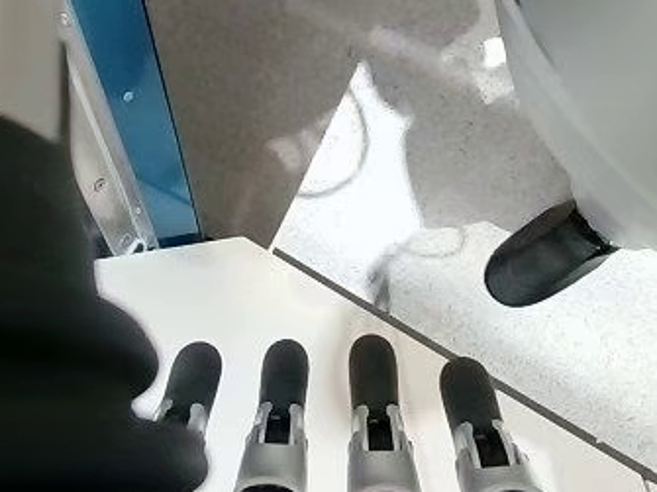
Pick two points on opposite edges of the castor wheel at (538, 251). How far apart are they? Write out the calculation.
True span ~ 6.1 cm
Endpoints: (522, 230), (564, 286)
Span in the image = sqrt((564 - 522)**2 + (286 - 230)**2) = 70 px
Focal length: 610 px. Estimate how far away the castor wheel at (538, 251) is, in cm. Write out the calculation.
Distance = focal length * true span / span in the image = 610 * 6.1 / 70 = 53.2 cm
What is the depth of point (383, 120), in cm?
63.0
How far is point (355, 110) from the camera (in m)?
0.639
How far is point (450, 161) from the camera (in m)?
0.609
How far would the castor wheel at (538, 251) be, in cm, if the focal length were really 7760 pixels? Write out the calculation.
Distance = focal length * true span / span in the image = 7760 * 6.1 / 70 = 676.2 cm
